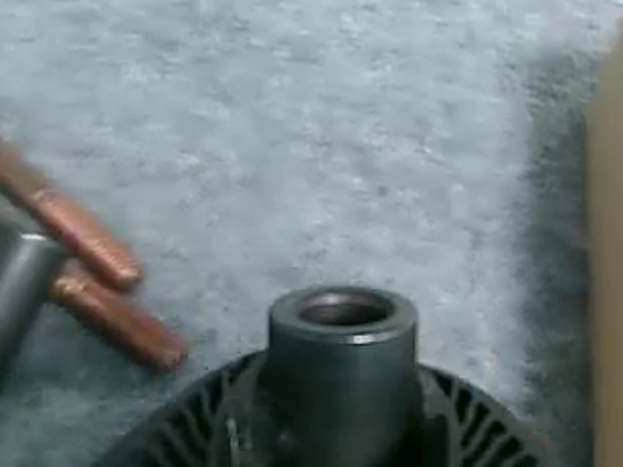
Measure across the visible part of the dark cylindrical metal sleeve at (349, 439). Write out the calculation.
True size ~ 1.7 cm
Edge pixels: (273, 445), (411, 435)
Size in pixels = sqrt((411 - 273)**2 + (445 - 435)**2) = 138 px
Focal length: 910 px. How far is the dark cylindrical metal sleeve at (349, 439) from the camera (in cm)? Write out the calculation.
Distance from the camera = focal length * true size / size in pixels = 910 * 1.7 / 138 = 11.2 cm
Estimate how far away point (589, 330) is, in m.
0.23
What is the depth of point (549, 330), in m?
0.23
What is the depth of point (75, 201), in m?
0.22
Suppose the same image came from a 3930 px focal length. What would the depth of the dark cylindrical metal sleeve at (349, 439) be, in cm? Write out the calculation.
Distance from the camera = focal length * true size / size in pixels = 3930 * 1.7 / 138 = 48.4 cm
